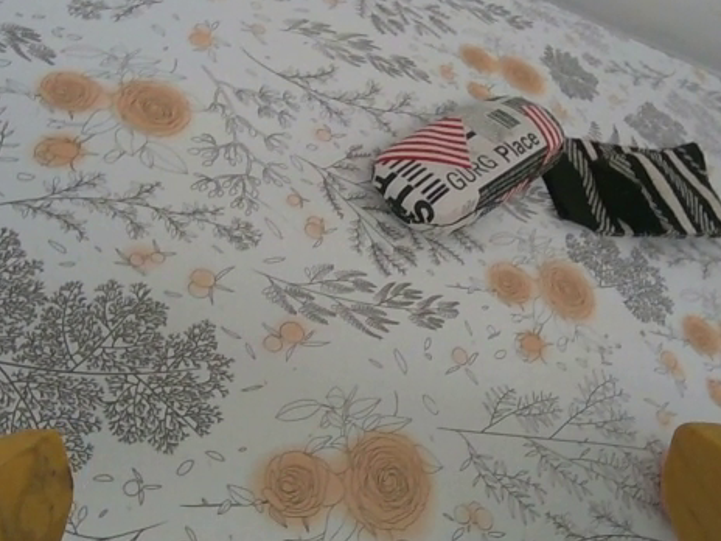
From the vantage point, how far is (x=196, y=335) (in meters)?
0.270

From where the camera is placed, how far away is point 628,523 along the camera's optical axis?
31.2 centimetres

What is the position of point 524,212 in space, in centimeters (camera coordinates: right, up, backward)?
(10.7, 3.8, -39.7)

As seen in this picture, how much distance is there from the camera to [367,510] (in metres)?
0.263

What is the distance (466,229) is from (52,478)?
0.305m

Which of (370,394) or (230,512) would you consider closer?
(230,512)

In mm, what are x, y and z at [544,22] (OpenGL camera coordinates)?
(166, 223, -537)

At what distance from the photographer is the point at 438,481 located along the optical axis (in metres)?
0.282

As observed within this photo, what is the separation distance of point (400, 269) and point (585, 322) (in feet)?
0.403

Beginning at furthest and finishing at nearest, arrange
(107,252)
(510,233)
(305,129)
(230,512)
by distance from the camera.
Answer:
1. (510,233)
2. (305,129)
3. (107,252)
4. (230,512)

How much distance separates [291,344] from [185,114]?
0.140 m

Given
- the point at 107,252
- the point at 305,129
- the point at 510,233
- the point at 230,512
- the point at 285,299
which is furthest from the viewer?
the point at 510,233

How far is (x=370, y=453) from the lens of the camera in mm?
276

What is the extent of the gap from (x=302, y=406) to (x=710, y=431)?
0.667 ft

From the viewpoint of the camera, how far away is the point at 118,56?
1.075 ft

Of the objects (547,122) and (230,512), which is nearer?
(230,512)

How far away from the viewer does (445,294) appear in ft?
1.106

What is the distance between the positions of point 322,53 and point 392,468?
26.3 cm

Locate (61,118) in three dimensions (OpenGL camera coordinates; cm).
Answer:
(-14.8, 7.5, -29.5)

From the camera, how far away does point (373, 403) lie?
28.8 centimetres

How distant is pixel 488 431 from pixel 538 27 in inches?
14.98

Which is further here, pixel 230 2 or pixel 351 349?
pixel 230 2

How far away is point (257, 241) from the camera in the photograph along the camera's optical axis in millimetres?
305
